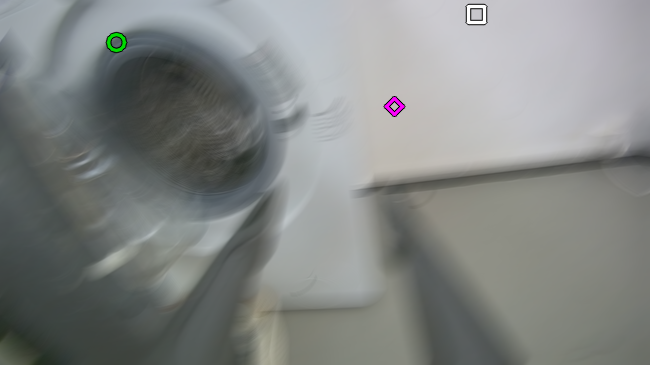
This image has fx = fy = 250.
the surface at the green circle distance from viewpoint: 14.1 inches
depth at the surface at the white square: 26.0 inches
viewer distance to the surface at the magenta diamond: 32.1 inches
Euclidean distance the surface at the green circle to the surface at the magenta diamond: 28.2 inches
